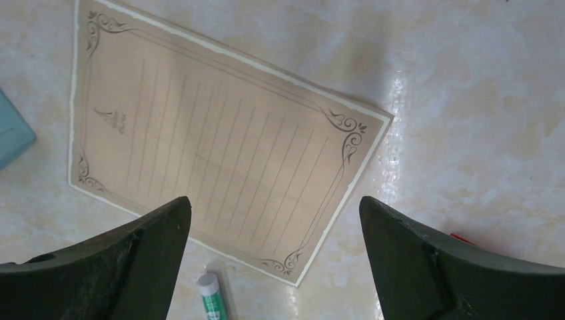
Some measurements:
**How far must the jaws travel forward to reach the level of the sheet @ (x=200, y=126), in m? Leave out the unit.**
0.097

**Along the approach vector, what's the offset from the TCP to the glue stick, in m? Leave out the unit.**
0.009

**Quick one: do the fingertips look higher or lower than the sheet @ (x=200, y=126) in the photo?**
Lower

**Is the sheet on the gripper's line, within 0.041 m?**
No

